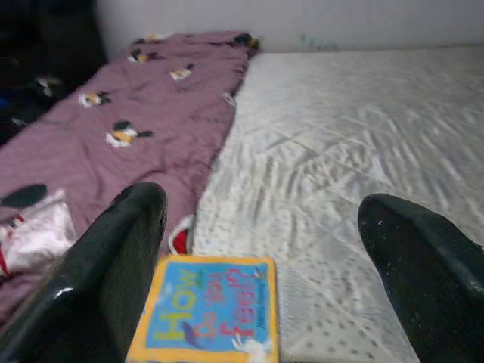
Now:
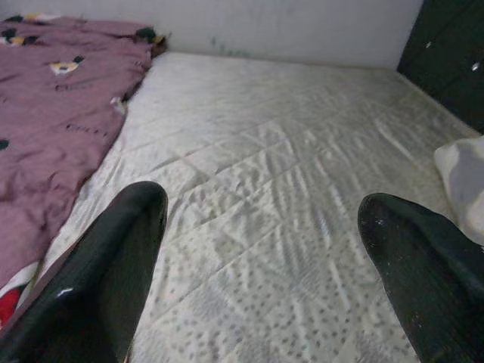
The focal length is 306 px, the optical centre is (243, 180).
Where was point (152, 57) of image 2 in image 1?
[248, 58]
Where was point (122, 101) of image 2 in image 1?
[232, 96]
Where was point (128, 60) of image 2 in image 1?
[230, 63]
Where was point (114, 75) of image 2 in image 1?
[221, 75]
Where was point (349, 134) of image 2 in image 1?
[455, 110]
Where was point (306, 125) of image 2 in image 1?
[407, 105]
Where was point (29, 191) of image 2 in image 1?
[175, 166]
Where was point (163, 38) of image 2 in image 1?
[257, 41]
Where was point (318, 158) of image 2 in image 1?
[424, 133]
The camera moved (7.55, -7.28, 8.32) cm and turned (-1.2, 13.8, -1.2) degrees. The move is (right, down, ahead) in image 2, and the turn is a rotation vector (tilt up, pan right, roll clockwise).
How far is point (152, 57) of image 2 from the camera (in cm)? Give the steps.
In image 1: (248, 58)
Lens distortion: small
With the camera's turn undone = (248, 58) rotated by (1.2, -13.8, 1.2) degrees = (176, 47)
Shift in x = 176 - 152 = 24 px
Pixels from centre = 176 - 243 = -67 px
Depth = (focal length * move right - pixels from centre * move ahead) / shift = (306 * 7.55 - (-67) * 8.32) / 24 = (2310.3 - (-557.44)) / 24 = 2867.74 / 24 = 119.5 cm
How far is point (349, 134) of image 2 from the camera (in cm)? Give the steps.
In image 1: (455, 110)
Lens distortion: small
With the camera's turn undone = (455, 110) rotated by (1.2, -13.8, 1.2) degrees = (362, 115)
Shift in y = 115 - 134 = -19 px
Pixels from centre = 115 - 180 = -65 px
Depth = (focal length * move down - pixels from centre * move ahead) / shift = (306 * (-7.28) - (-65) * 8.32) / (-19) = (-2227.68 - (-540.8)) / (-19) = -1686.88 / (-19) = 88.8 cm
